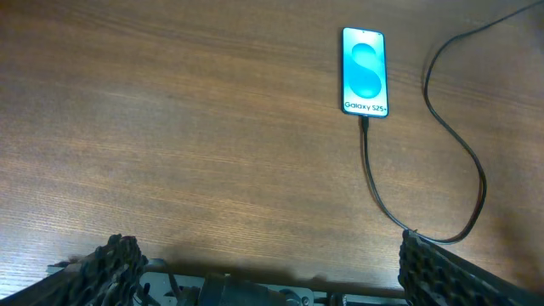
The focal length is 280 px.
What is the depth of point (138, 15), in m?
0.417
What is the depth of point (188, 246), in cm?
34.5
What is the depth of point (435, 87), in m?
0.470
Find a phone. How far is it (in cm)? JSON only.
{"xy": [365, 102], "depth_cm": 43.2}
